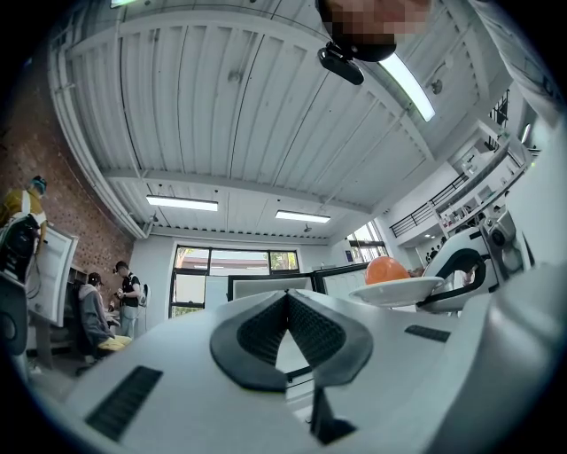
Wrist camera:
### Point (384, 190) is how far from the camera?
About 104.4 in

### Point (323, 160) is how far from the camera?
About 75.1 in

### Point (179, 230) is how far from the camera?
About 113.9 in

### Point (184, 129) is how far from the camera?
About 46.0 in

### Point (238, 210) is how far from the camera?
About 104.5 in

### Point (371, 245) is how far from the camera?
About 237.7 in

